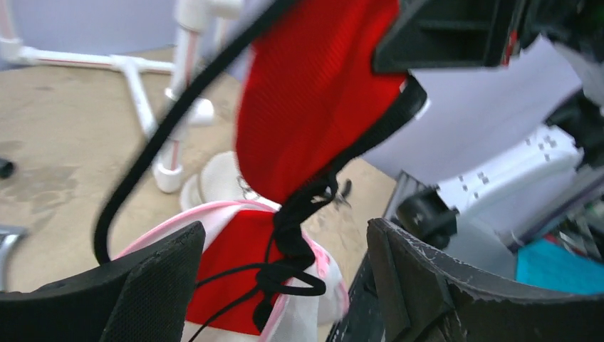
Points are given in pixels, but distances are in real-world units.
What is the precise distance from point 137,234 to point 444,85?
2.060 ft

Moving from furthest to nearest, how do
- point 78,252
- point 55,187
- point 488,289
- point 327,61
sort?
1. point 55,187
2. point 78,252
3. point 327,61
4. point 488,289

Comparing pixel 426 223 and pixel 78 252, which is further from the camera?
pixel 426 223

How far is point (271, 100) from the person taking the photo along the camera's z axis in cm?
13.9

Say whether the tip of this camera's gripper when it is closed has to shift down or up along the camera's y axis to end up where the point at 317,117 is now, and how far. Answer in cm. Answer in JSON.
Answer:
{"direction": "up", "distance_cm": 5.4}

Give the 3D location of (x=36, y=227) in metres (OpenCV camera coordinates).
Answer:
(-0.326, 0.065, 0.365)

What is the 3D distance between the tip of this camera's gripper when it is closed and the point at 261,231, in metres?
0.083

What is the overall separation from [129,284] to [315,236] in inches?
17.80

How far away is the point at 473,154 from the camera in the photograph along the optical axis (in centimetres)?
68.5

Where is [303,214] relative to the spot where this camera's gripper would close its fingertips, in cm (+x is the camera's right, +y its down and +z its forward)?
(0.6, 0.2, 5.8)

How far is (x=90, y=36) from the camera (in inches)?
26.05

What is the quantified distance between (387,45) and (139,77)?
627mm

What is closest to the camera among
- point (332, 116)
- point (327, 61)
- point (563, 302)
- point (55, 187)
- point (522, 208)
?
point (563, 302)

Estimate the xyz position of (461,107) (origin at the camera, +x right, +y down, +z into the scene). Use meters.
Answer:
(0.329, -0.141, 0.649)

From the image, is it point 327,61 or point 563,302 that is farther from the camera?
point 327,61

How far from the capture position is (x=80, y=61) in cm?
60.5

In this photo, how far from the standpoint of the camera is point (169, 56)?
0.795 meters

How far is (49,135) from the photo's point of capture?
1.541 ft

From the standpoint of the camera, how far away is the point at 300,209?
0.668 ft

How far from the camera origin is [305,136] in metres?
0.163

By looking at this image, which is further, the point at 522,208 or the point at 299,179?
the point at 522,208

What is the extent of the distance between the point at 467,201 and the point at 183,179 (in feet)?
1.451

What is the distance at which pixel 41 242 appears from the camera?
1.167 ft

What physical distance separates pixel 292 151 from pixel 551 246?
33.76 inches

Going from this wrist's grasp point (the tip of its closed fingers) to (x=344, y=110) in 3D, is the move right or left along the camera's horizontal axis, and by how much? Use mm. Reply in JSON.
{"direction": "right", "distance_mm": 28}

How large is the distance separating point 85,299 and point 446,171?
769 millimetres

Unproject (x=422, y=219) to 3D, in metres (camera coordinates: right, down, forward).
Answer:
(0.169, 0.067, 0.448)
